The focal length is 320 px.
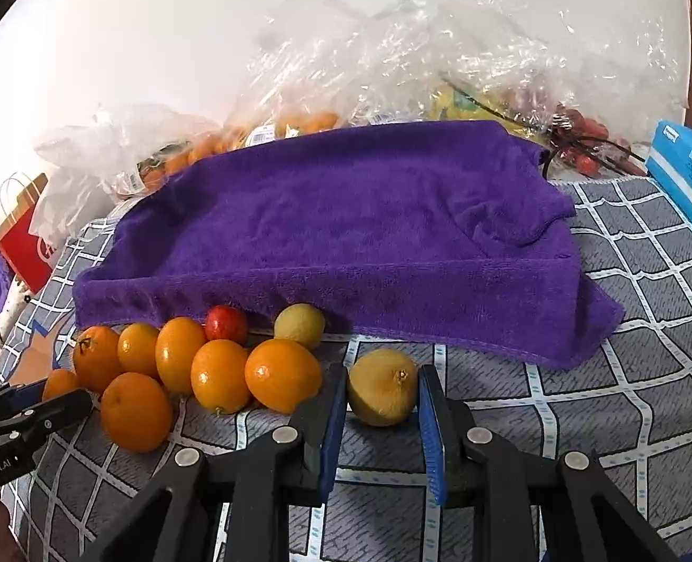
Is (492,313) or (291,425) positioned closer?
(291,425)

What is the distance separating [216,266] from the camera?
227mm

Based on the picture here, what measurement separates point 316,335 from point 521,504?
11.7 cm

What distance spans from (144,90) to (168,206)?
1.211ft

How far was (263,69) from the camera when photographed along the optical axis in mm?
340

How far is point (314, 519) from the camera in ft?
0.321

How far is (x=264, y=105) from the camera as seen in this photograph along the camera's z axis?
1.209ft

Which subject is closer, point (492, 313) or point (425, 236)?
point (492, 313)

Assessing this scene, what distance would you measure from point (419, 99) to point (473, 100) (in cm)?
5.7

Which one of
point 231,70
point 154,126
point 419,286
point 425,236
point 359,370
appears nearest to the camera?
point 359,370

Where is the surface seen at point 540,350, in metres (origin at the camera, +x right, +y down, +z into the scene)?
(0.083, 0.030, 0.119)

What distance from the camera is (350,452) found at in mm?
113

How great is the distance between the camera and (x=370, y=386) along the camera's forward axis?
10.5 centimetres

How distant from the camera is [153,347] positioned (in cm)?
15.8

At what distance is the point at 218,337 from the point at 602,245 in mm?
234

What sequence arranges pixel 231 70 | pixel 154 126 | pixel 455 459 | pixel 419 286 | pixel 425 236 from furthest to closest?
pixel 231 70 → pixel 154 126 → pixel 425 236 → pixel 419 286 → pixel 455 459

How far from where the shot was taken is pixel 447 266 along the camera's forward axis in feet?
0.433

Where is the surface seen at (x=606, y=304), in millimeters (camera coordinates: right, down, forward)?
(135, 11, 128)

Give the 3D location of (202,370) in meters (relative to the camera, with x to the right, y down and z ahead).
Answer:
(-0.067, 0.040, 0.135)

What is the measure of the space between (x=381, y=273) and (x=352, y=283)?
0.014 meters

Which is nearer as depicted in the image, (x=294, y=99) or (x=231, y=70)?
(x=294, y=99)

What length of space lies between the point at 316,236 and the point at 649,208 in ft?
0.864

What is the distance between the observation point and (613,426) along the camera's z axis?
3.12 inches
